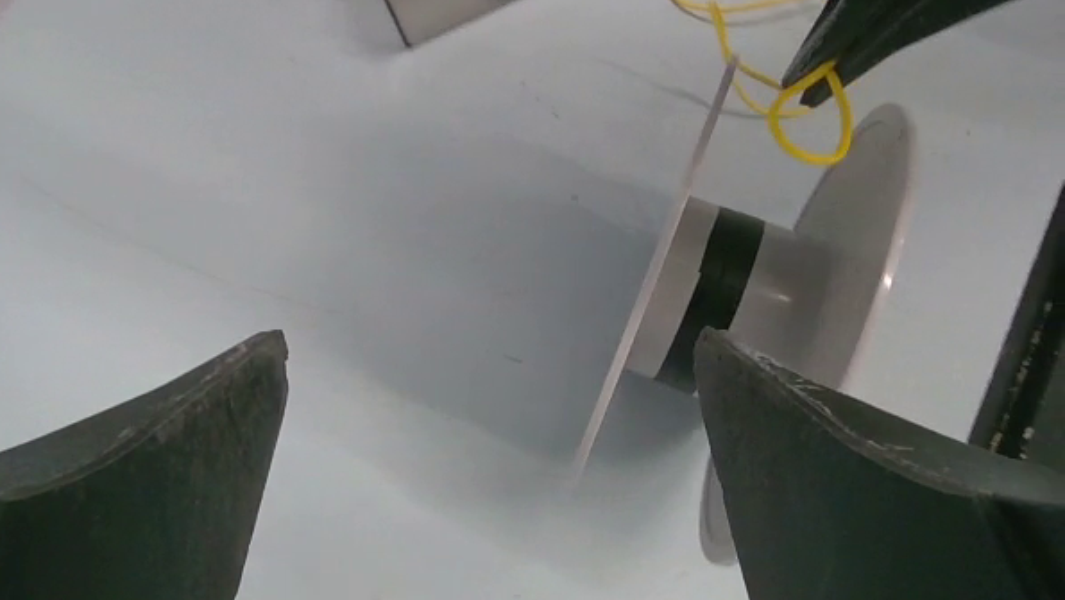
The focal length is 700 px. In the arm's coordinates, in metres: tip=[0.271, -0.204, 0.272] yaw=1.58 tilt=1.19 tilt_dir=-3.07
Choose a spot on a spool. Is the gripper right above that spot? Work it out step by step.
Spool: at (761, 303)
Going straight down, the gripper lands at: (562, 430)
Gap right in the image ≈ 0.084 m
Gap up in the image ≈ 0.035 m
Image right, in the arm's axes = (cos(yaw), sin(yaw)) = (cos(1.58), sin(1.58)) = (-0.009, 1.000)
Image up, in the arm's axes = (-sin(yaw), cos(yaw)) = (-1.000, -0.009)
Move = gap right × image right + gap up × image up = 0.084 × (-0.009, 1.000) + 0.035 × (-1.000, -0.009) = (-0.036, 0.084) m
Goal = tip + move = (0.271, -0.204) + (-0.036, 0.084) = (0.235, -0.120) m
Distance to move = √((-0.036)² + 0.084²) = 0.091 m
Lined up (within 0.02 m)? 0.091 ≥ 0.02, so no
